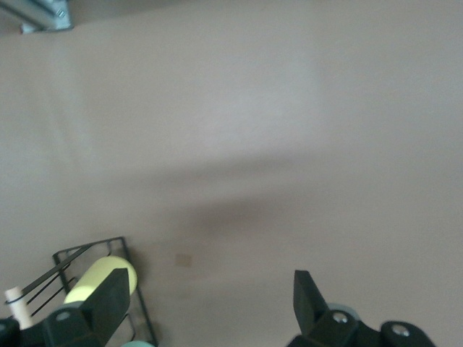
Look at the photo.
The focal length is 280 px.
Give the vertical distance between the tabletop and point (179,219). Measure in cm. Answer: 0
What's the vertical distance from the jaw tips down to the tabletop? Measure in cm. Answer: 32
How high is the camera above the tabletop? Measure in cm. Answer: 48
